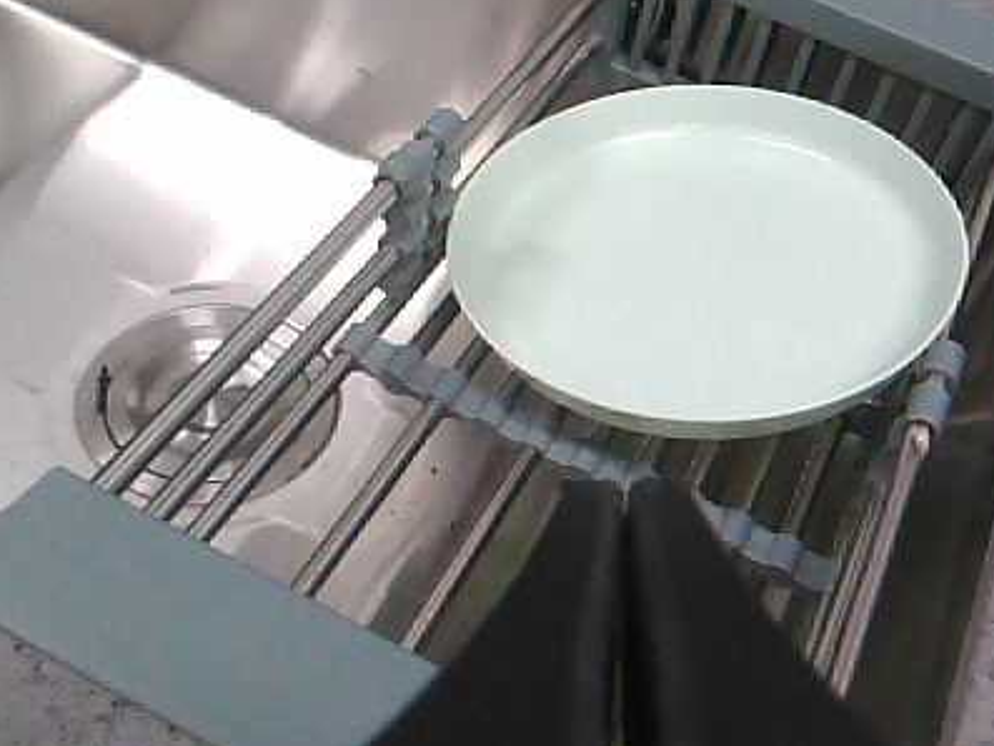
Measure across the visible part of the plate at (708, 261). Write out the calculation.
Real size ~ 17.6 cm
Opposite edges: (449, 261), (967, 261)
Size in the image = 967 - 449 = 518 px
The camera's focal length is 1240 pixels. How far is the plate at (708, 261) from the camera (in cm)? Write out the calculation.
Depth = focal length * real size / size in the image = 1240 * 17.6 / 518 = 42.1 cm
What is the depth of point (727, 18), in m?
0.513
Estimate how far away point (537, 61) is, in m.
0.467
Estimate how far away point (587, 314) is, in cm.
43.3
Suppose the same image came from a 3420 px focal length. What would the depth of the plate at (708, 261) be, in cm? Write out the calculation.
Depth = focal length * real size / size in the image = 3420 * 17.6 / 518 = 116.2 cm
